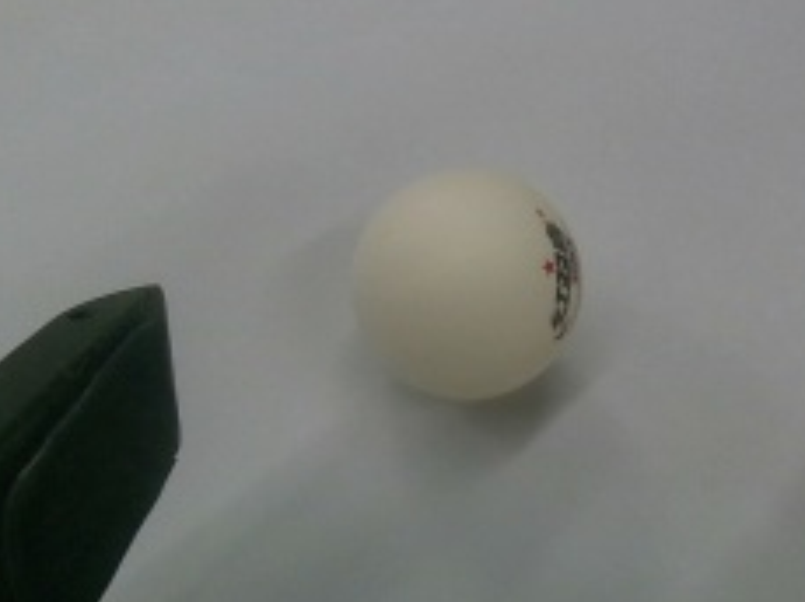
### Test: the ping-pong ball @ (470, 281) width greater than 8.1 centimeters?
No

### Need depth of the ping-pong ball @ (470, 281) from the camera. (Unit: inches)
4.6 inches

